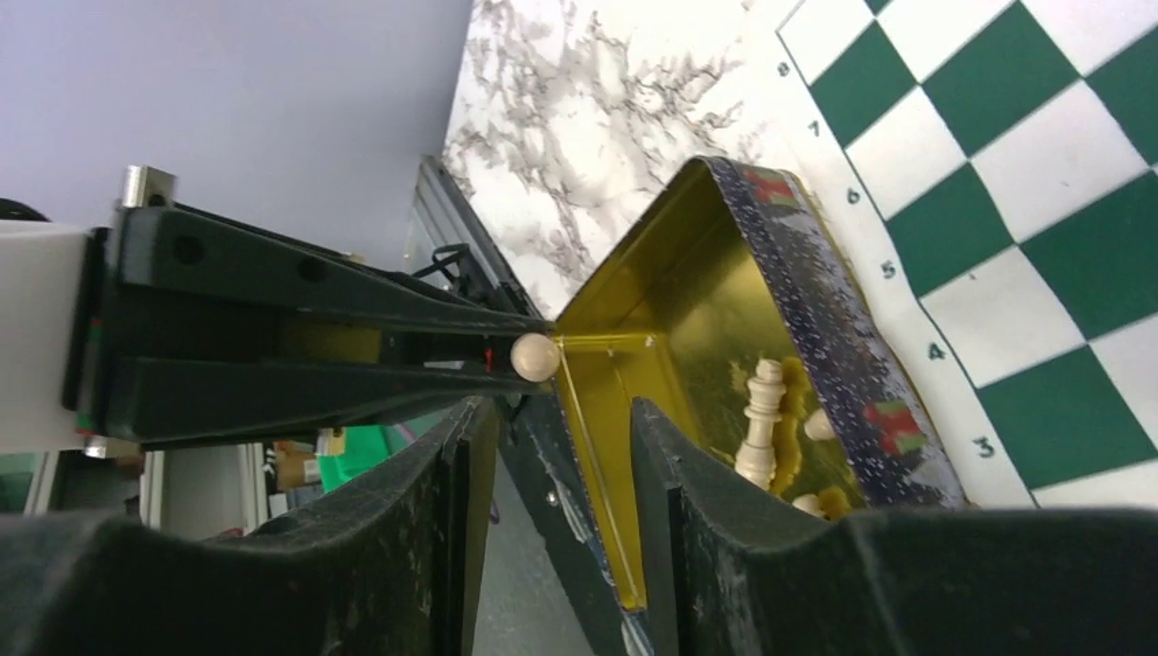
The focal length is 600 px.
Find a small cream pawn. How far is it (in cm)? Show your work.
Location: (533, 351)
Opposite edges: (511, 358), (560, 358)
Size in pixels = 560 − 511 = 49 px
Real size ≈ 1.5 cm
Distance from the camera = focal length × real size ÷ size in pixels = 600 × 1.5 ÷ 49 = 18.4 cm
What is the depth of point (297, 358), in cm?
18.9
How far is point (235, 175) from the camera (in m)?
0.659
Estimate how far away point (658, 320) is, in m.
0.353
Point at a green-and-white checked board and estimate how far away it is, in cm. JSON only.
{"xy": [967, 110], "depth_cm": 20.9}
